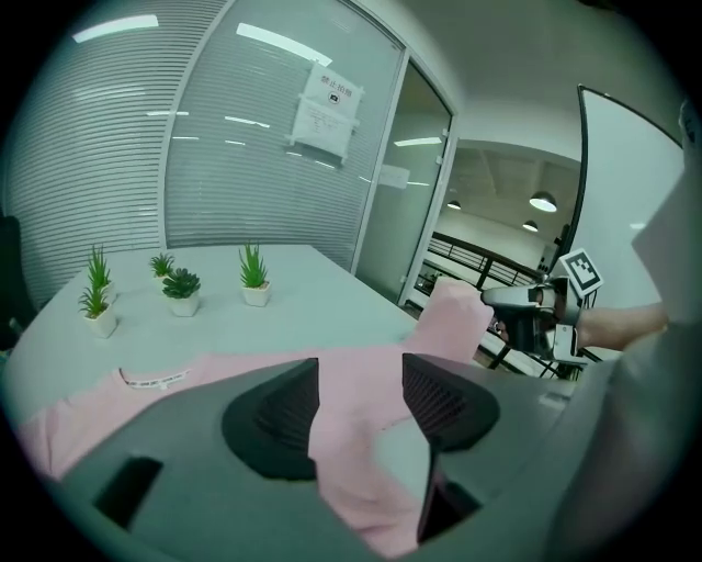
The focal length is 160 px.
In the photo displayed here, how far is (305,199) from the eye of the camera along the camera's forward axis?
807 millimetres

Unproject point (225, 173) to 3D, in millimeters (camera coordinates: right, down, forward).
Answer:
(-552, -439, 524)

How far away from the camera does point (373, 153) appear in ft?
2.993

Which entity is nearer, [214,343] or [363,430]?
[363,430]

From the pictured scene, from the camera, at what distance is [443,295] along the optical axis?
0.809 ft

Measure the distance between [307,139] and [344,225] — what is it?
0.538m

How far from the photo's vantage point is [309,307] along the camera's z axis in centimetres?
36.6

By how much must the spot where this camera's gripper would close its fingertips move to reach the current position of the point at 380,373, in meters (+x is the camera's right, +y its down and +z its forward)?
(0.031, 0.104, 0.136)

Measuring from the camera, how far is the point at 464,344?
0.225 metres

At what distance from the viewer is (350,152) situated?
82.4 cm

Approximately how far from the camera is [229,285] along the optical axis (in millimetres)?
361

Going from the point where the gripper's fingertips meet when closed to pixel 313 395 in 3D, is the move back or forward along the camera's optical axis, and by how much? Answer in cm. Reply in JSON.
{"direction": "back", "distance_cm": 2.6}

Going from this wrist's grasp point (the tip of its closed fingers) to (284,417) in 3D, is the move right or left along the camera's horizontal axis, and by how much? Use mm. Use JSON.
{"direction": "left", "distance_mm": 38}

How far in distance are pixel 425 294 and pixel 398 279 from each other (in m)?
0.635

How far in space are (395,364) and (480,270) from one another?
1831 mm

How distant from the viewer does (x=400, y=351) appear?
0.300m

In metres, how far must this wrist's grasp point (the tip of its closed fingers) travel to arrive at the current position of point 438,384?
0.058

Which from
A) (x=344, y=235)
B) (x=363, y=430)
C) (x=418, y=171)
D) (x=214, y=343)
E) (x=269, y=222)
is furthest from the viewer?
(x=418, y=171)

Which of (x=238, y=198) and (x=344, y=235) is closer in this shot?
(x=238, y=198)

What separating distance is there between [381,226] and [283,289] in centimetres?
136.9

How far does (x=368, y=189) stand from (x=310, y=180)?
0.405 m

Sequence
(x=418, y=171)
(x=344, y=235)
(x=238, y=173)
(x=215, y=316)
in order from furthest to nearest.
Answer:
(x=418, y=171) → (x=344, y=235) → (x=238, y=173) → (x=215, y=316)

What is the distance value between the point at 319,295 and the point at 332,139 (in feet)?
2.728

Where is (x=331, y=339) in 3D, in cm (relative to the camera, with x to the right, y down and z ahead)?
(-4.5, 11.5, 29.3)

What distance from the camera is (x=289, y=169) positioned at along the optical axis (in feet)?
2.247

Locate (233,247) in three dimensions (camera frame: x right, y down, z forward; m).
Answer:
(-0.514, -0.126, 0.594)
